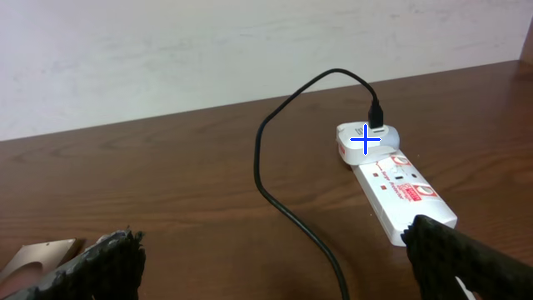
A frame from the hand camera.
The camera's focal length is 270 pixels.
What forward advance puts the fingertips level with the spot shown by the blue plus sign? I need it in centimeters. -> About 22.4 cm, forward only.
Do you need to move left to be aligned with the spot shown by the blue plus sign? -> No
